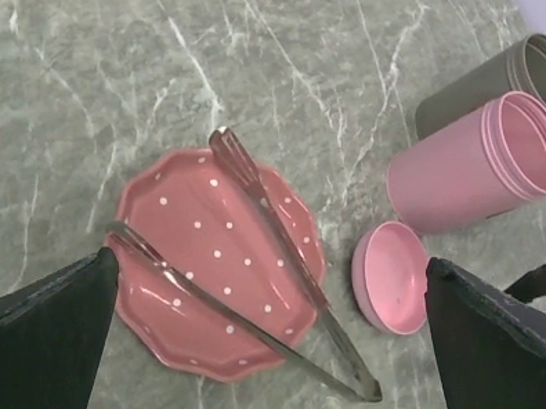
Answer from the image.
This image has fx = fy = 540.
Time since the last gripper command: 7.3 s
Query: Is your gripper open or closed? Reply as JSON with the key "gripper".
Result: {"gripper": "open"}
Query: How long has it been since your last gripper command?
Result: 7.3 seconds
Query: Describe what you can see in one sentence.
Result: Metal tongs rest across a pink plate with white dots on a grey marbled surface, with a small pink bowl and stacks of pink and grey cups to the right.
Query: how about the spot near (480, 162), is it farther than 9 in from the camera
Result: yes
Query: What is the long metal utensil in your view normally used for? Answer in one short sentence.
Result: It is used for gripping and lifting food.
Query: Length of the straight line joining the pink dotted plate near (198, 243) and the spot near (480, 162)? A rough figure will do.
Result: approx. 11 in
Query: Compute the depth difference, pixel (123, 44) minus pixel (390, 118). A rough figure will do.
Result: approx. -6 in
